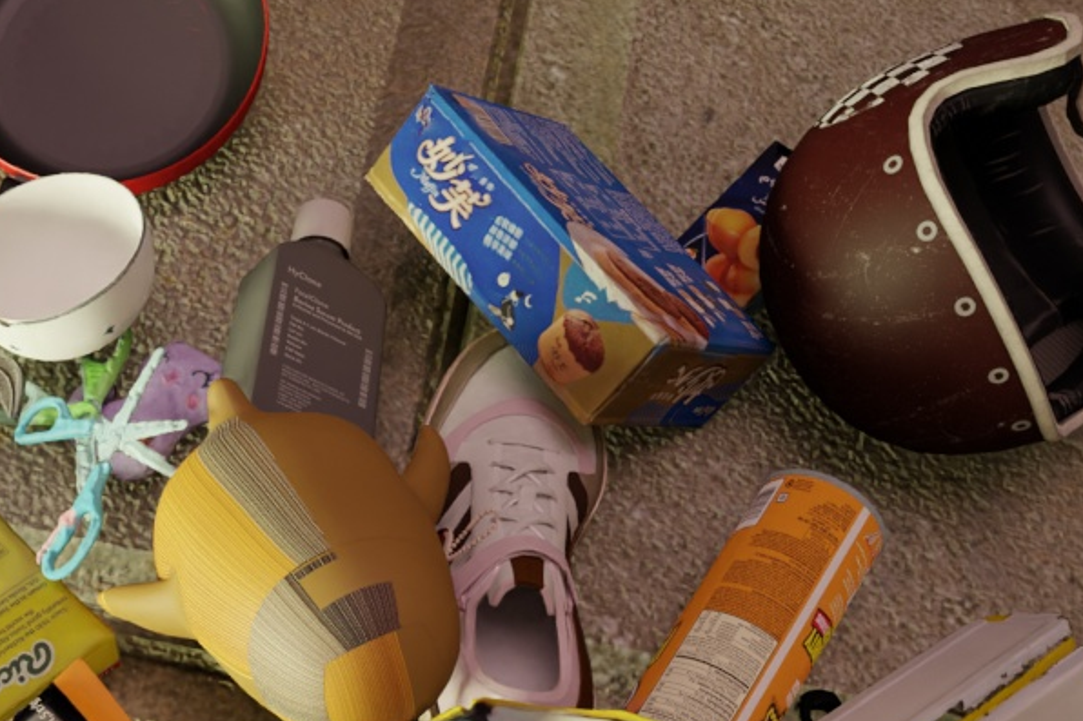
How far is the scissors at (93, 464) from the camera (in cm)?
88.8
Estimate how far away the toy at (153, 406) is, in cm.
95.9
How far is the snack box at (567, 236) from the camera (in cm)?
95.1
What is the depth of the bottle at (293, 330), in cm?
96.3
